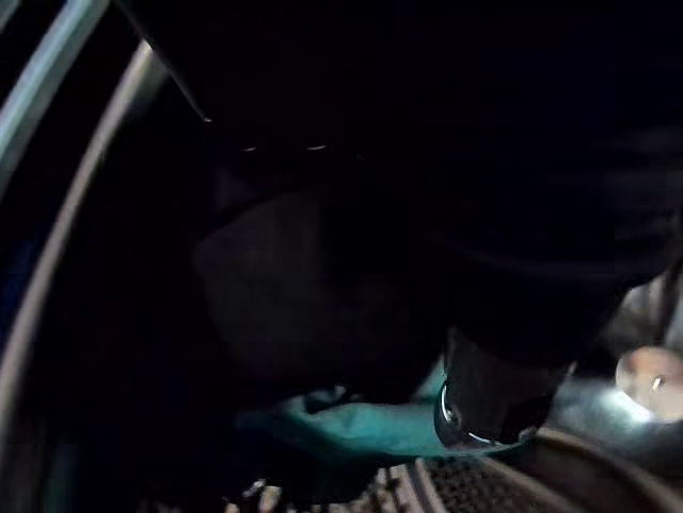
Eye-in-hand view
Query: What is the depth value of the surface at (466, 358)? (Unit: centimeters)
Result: ~9.2 centimeters
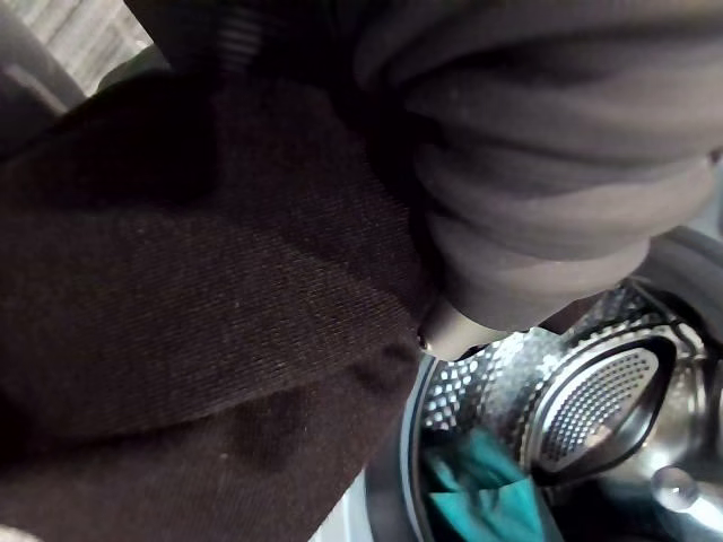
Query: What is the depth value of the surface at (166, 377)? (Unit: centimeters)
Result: ~6.1 centimeters
